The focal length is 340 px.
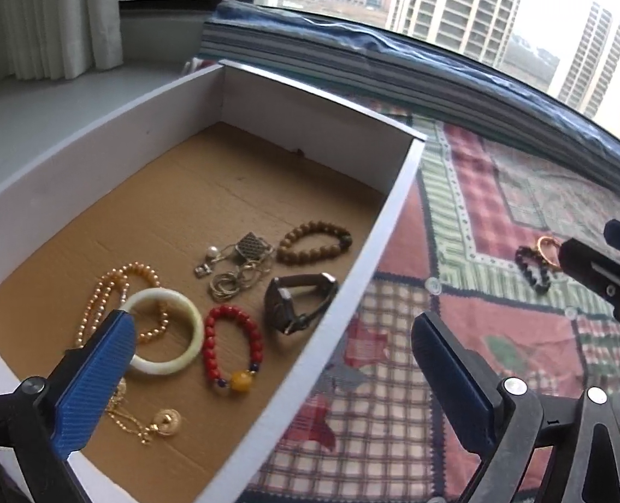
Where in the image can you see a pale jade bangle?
[165,365]

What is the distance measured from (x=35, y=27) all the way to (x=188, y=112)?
1.824 ft

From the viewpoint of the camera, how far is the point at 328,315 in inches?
8.30

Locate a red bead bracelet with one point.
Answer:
(212, 338)

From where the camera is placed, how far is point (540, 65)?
65.2 centimetres

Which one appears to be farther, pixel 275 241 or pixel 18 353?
pixel 275 241

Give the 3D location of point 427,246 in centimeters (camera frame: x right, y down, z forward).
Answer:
(14.9, -0.4, 40.8)

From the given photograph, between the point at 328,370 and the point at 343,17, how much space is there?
30.68 inches

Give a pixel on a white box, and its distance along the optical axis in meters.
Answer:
(383, 229), 0.270 meters

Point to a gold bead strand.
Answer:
[100, 294]

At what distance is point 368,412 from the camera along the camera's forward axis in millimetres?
265

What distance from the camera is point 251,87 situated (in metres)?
0.435

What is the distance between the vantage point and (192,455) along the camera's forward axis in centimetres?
21.5

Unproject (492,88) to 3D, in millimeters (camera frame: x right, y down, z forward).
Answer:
(414, -340, 599)

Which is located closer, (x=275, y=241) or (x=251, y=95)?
(x=275, y=241)

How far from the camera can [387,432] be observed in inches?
10.06

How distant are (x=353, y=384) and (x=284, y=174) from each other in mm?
282

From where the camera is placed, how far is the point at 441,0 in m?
0.603

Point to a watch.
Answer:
(291,304)

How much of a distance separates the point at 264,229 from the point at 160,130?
19.7cm

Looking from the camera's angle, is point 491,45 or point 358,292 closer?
point 358,292

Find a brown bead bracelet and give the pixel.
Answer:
[302,255]

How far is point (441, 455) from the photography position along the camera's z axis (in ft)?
0.801
